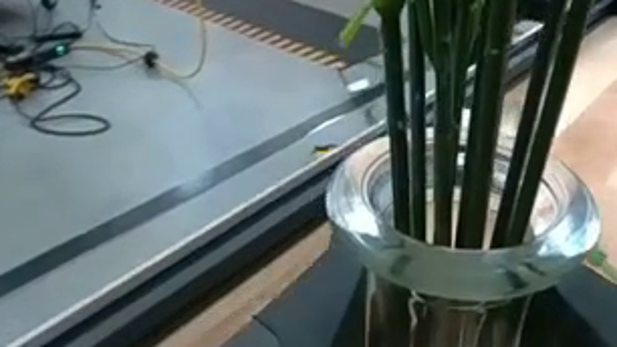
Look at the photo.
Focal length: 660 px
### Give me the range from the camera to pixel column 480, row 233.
The camera is 8.4 centimeters from pixel column 480, row 233.

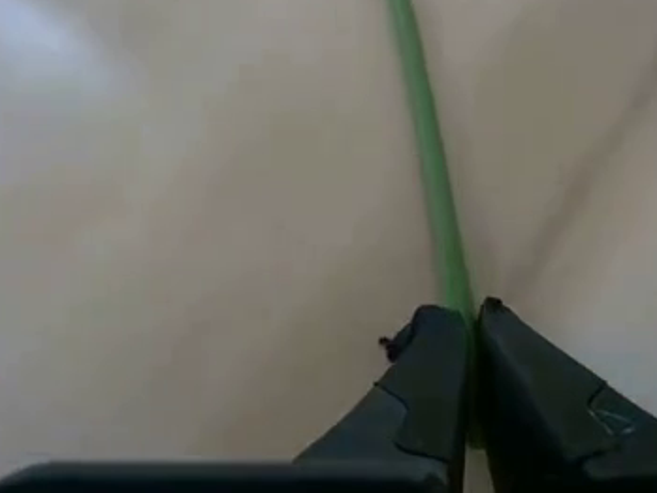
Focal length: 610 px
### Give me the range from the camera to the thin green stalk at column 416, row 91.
The camera is 11.4 centimeters from the thin green stalk at column 416, row 91.

